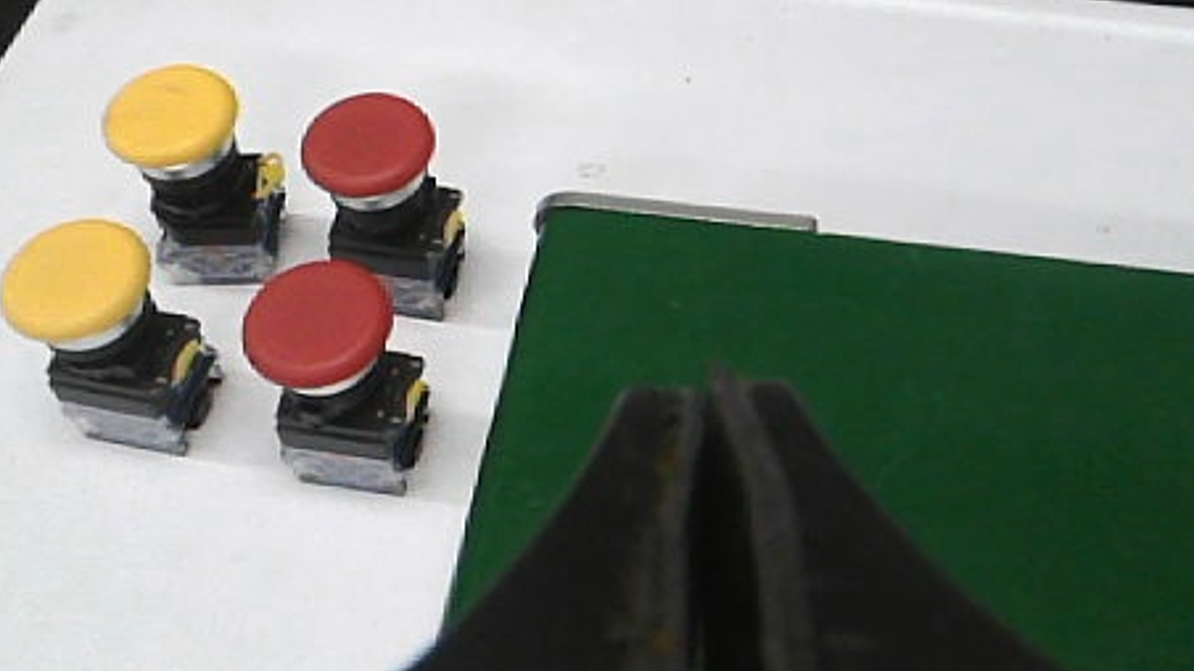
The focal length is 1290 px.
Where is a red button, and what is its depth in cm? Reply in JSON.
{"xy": [315, 326], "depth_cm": 33.3}
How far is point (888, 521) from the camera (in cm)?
9.3
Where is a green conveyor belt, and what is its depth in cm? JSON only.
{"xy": [1190, 476], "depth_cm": 31.6}
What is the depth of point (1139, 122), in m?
0.477
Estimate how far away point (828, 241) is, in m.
0.359
